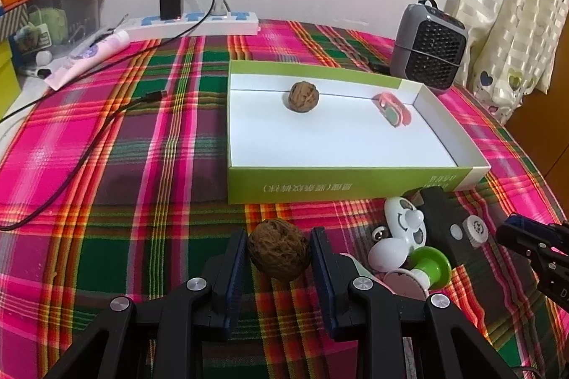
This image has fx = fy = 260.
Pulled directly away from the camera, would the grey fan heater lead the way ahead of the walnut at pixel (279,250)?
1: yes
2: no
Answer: 1
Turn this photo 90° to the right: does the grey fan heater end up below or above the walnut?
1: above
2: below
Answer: 2
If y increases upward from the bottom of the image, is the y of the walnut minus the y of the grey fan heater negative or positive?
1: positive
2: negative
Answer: 2
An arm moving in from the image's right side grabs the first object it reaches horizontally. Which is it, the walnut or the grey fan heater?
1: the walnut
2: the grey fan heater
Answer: 2
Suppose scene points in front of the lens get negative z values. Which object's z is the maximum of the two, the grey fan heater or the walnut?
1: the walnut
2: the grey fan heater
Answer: 1
